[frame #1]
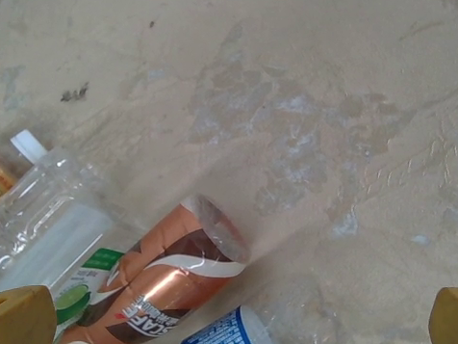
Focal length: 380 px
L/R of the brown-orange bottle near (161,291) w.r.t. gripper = left
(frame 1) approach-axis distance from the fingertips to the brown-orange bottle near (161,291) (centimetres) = 9.4
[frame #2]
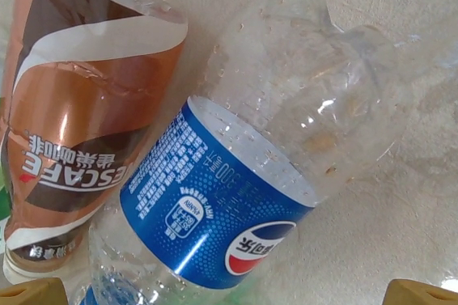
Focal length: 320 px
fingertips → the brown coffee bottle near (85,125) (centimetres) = 7.3
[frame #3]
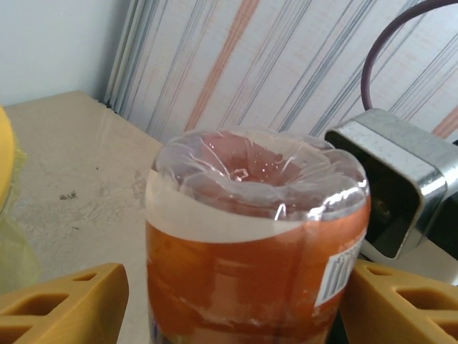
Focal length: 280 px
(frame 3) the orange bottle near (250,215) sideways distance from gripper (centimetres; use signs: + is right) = 0.4
